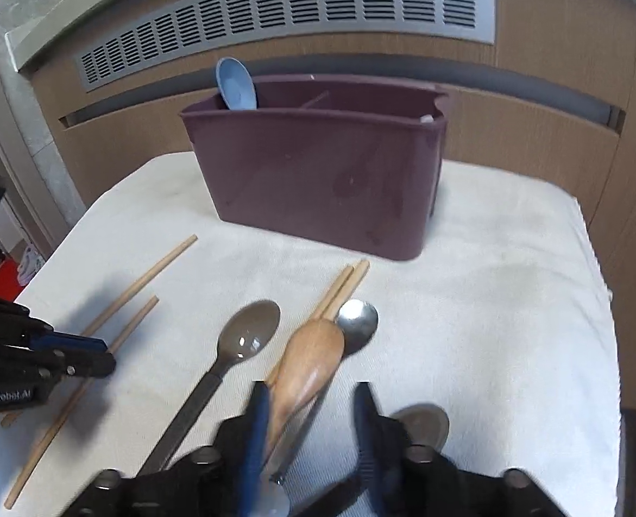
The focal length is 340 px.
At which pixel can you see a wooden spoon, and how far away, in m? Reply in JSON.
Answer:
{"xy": [313, 365], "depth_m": 0.167}

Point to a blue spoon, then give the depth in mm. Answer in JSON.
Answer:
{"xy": [237, 84], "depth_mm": 244}

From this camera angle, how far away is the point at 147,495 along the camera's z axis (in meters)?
0.06

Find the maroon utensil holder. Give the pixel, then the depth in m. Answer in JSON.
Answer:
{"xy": [323, 174], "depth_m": 0.205}

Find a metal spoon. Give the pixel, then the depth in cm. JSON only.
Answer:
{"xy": [357, 318], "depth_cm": 20.8}

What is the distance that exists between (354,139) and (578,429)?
0.690 feet

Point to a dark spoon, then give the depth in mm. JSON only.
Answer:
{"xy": [424, 422], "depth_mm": 150}

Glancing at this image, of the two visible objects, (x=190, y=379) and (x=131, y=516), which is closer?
(x=131, y=516)

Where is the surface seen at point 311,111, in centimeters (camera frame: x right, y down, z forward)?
(-0.3, -8.4, 17.7)

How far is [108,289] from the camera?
10.32 inches

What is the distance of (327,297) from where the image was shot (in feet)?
0.72

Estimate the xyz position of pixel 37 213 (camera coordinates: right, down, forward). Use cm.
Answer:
(-57.2, -11.7, 50.6)

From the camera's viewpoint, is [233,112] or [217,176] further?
[217,176]

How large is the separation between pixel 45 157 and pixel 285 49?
0.56m

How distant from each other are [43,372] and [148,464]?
8.0cm

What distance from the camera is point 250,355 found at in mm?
198

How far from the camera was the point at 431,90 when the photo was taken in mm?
203

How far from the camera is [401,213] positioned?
202mm

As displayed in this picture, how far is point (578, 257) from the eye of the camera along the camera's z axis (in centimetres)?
21.1

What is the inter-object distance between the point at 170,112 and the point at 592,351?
1.714 feet

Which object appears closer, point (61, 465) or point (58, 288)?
point (61, 465)

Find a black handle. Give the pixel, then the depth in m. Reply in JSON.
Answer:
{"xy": [186, 417], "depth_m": 0.168}

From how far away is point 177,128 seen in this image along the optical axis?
1.372 feet
